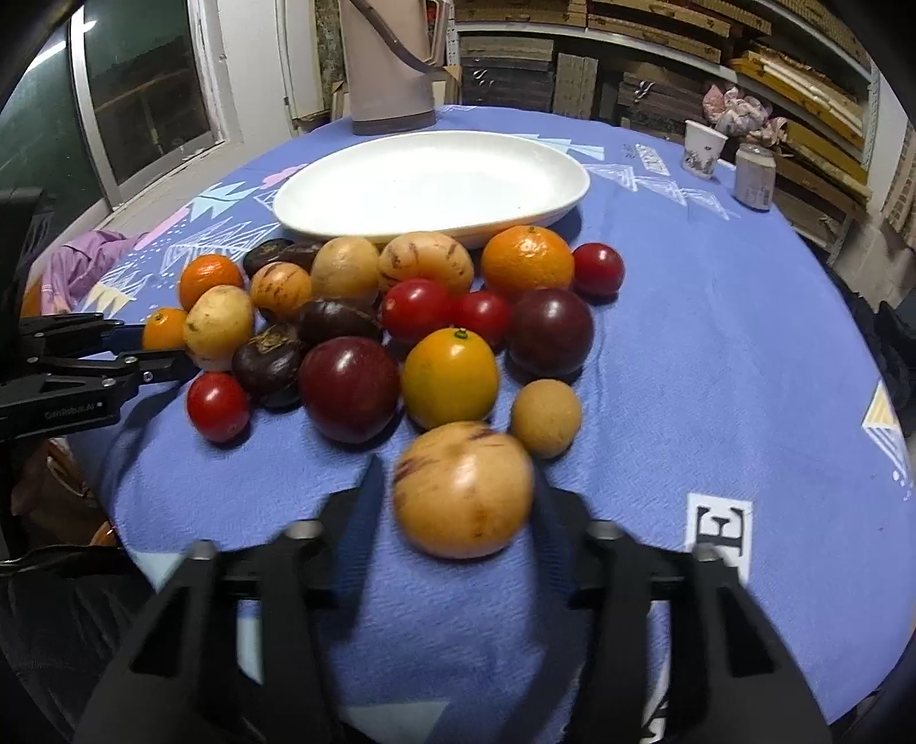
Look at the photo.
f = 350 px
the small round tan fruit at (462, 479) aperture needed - 40 millimetres
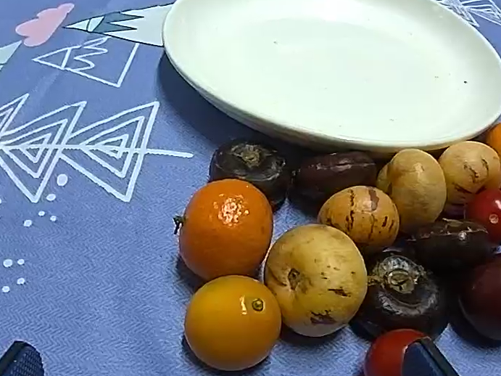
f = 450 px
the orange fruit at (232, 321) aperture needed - 37 millimetres
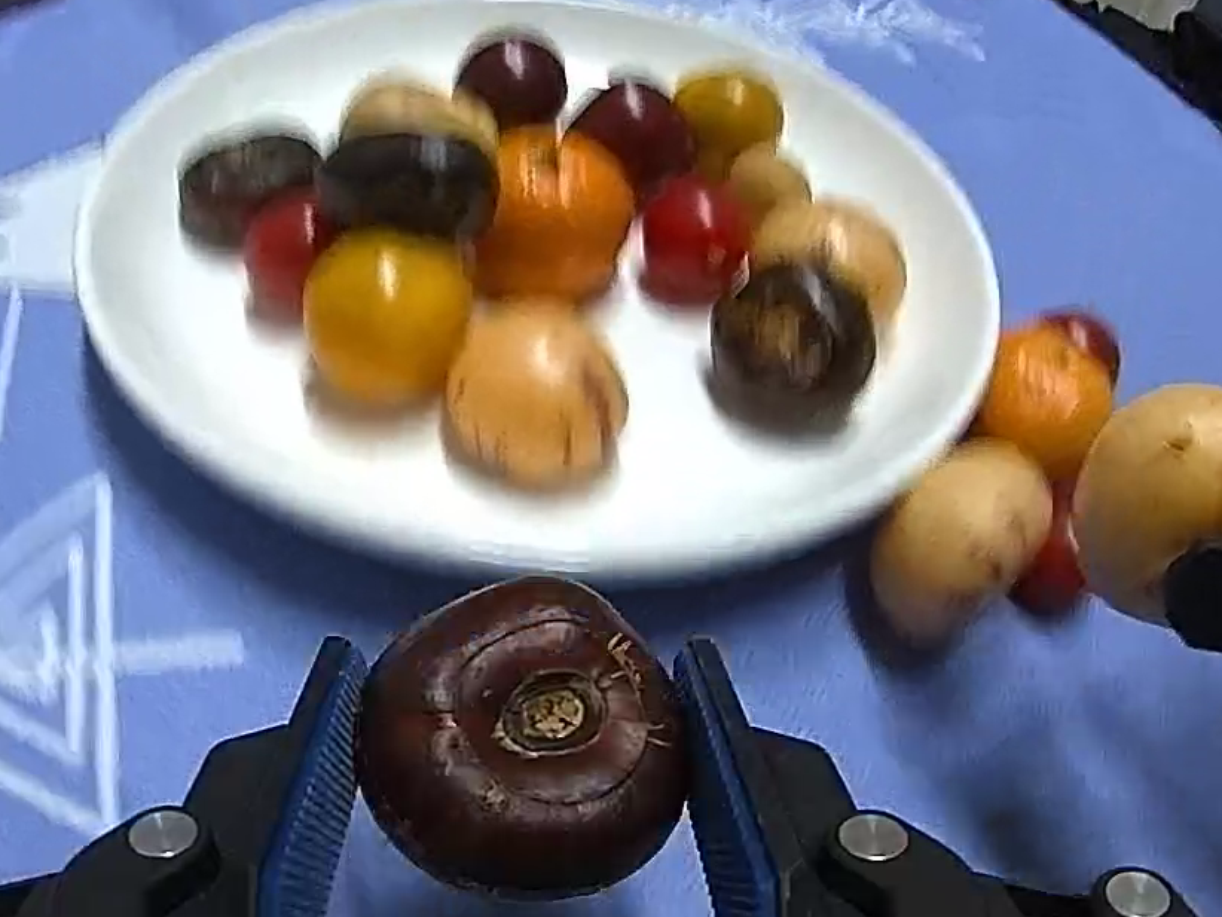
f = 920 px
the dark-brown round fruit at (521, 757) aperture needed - 40 millimetres
